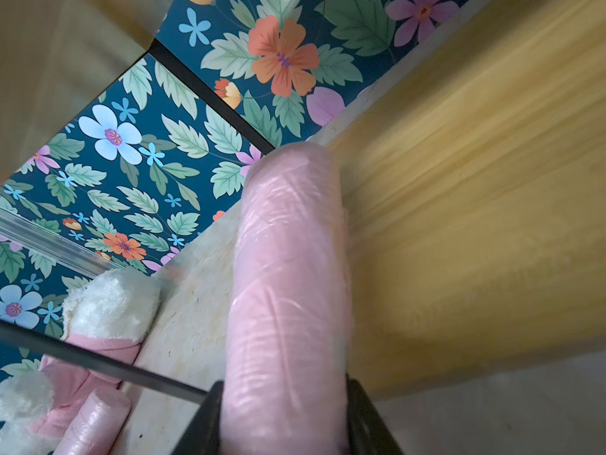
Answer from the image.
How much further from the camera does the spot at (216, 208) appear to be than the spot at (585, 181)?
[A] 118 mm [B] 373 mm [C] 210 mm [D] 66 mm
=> B
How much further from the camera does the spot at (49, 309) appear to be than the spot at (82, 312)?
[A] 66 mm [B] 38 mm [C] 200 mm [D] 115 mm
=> C
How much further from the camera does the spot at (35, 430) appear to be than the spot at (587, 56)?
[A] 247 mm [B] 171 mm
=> B
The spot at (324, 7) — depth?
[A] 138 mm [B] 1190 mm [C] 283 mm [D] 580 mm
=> C
